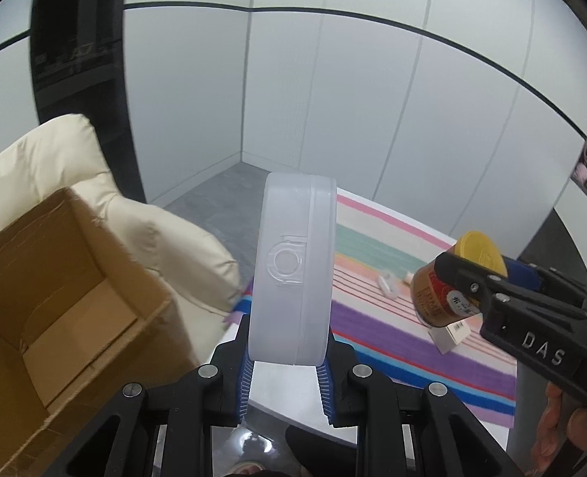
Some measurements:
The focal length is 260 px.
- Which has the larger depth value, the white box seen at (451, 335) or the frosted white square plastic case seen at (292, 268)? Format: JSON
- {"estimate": "white box"}
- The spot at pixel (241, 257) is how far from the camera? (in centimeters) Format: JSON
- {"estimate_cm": 106.3}
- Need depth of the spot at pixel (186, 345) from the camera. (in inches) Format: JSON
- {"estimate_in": 9.0}
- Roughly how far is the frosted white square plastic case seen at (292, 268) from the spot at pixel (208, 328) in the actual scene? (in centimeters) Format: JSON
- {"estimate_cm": 35.8}
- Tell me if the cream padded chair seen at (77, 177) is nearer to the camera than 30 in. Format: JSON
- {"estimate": true}
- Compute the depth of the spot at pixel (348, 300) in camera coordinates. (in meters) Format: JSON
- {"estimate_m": 0.410}
